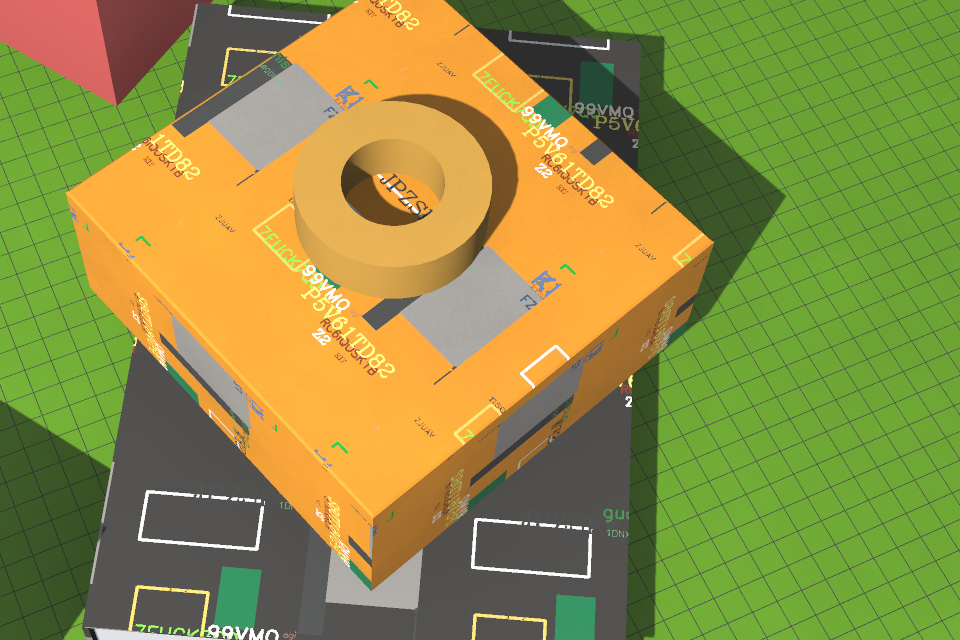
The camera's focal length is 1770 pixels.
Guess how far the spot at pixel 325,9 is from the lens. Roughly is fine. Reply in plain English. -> 71 cm or so.
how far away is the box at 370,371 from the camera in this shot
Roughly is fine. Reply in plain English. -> Estimated at 53 cm.
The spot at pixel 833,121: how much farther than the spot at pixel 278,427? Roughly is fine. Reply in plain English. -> 17 cm.
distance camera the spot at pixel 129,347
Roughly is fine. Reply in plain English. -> It's roughly 63 cm from the lens.
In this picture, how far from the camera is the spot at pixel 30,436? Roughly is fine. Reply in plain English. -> It's roughly 61 cm from the lens.
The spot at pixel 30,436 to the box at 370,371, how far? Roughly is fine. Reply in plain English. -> About 15 cm apart.
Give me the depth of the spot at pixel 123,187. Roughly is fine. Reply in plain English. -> 56 cm, roughly.
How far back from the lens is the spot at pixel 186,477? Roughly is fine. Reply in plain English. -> That's 58 cm.
